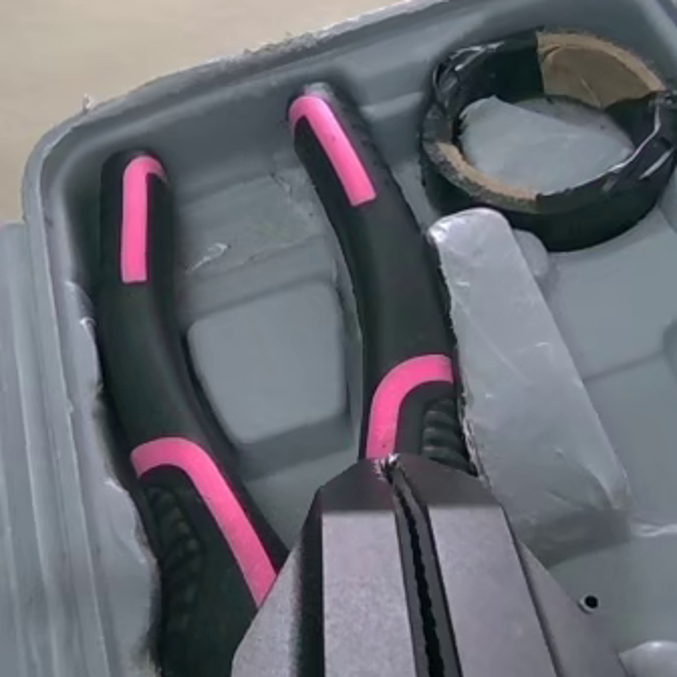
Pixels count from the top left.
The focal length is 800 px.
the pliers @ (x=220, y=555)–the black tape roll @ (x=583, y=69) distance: 10.6 cm
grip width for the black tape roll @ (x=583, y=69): 4.3 cm
